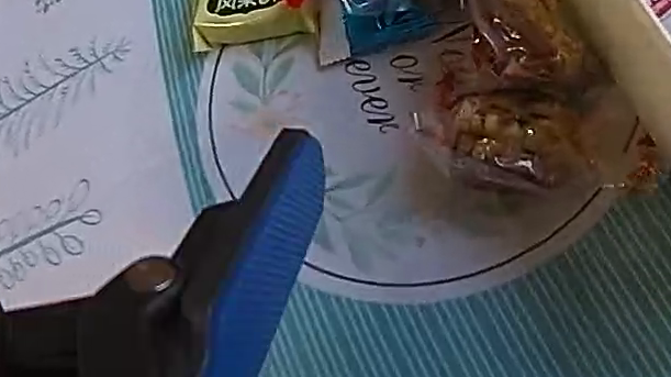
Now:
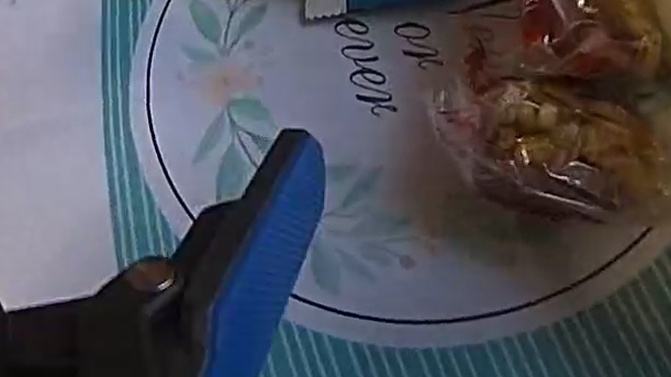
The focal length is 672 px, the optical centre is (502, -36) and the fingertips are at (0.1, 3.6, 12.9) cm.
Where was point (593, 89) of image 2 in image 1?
[534, 94]
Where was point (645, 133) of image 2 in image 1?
[577, 122]
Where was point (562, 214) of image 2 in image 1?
[520, 193]
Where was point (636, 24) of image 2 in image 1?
[556, 41]
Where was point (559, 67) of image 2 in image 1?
[500, 83]
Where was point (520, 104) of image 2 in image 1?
[470, 117]
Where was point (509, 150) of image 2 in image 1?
[468, 151]
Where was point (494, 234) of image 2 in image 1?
[482, 211]
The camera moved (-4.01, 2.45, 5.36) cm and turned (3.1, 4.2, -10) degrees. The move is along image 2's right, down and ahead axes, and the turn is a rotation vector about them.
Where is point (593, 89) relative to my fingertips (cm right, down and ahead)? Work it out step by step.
Match in image 1: (534, 94)
Lens distortion: small
Corrected for the turn = (534, 94) rotated by (-3.1, -4.2, 10) degrees = (458, 131)
Parallax in x = 458 − 593 = -135 px
Pixels from centre = 458 − 502 = -44 px
Depth = (focal length × move right − pixels from centre × move ahead) / parallax = (672 × (-4.01) − (-44) × 5.36) / (-135) = (-2694.72 − (-235.84)) / (-135) = -2458.88 / (-135) = 18.2 cm
Right of the camera = (x − centre x) × depth / focal length = (593 − 502) × 18.2 / 672 = 2.5 cm
Down from the camera = (y − centre y) × depth / focal length = (89 − (-36)) × 18.2 / 672 = 3.4 cm
From the fingertips = (right, down, depth) − fingertips = (2.5, 3.4, 18.2) − (0.1, 3.6, 12.9) = (2.4, -0.2, 5.3) cm
Between the fingers? no
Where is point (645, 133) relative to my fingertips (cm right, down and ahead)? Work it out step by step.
Match in image 1: (577, 122)
Lens distortion: small
Corrected for the turn = (577, 122) rotated by (-3.1, -4.2, 10) degrees = (496, 167)
Parallax in x = 496 − 645 = -149 px
Pixels from centre = 496 − 502 = -6 px
Depth = (focal length × move right − pixels from centre × move ahead) / parallax = (672 × (-4.01) − (-6) × 5.36) / (-149) = (-2694.72 − (-32.16)) / (-149) = -2662.56 / (-149) = 17.9 cm
Right of the camera ≈ 3.9 cm
Down from the camera ≈ 4.7 cm
From the fingertips = (right, down, depth) − fingertips = (3.9, 4.7, 17.9) − (0.1, 3.6, 12.9) = (3.8, 1.1, 5.0) cm
Between the fingers? no
